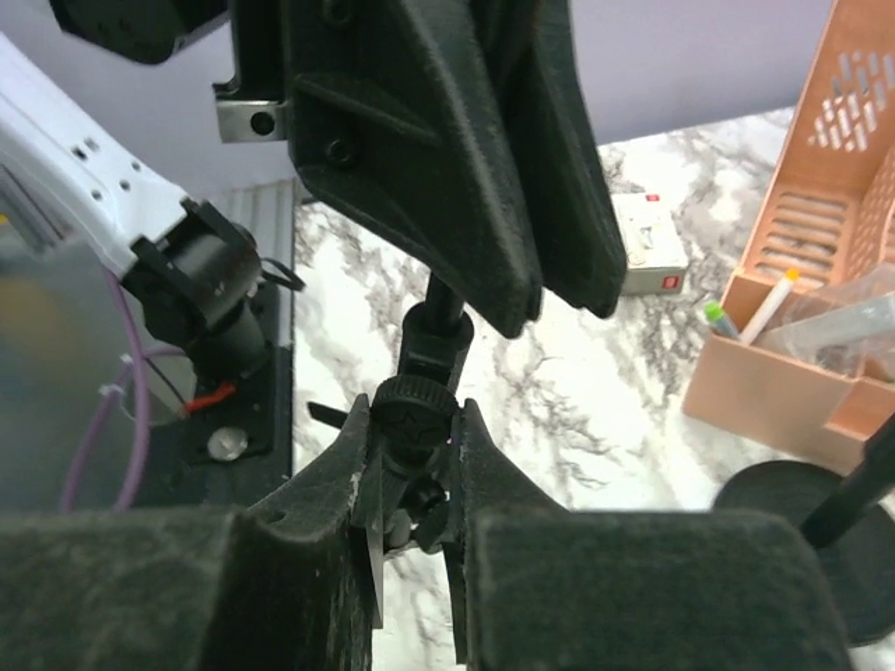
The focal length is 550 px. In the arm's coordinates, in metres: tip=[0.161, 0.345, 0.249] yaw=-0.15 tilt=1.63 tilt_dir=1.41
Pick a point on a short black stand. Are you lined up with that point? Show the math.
Short black stand: at (841, 517)
Spot straight below the gripper: (430, 411)
Error right in the image ~ 0.197 m
Error up in the image ~ 0.039 m, ignoring height (the point only appears below the landing spot because of the viewpoint)
Image right, in the arm's axes = (cos(yaw), sin(yaw)) = (cos(-0.15), sin(-0.15)) = (0.989, -0.149)
Image up, in the arm's axes = (-sin(yaw), cos(yaw)) = (0.149, 0.989)
Move = error right * image right + error up * image up = 0.197 * (0.989, -0.149) + 0.039 * (0.149, 0.989) = (0.201, 0.009) m
New position = tip + move = (0.161, 0.345) + (0.201, 0.009) = (0.362, 0.354) m
Distance to move = sqrt(0.201**2 + 0.009**2) = 0.201 m
Lined up (within 0.02 m)? 0.201 >= 0.02, so no
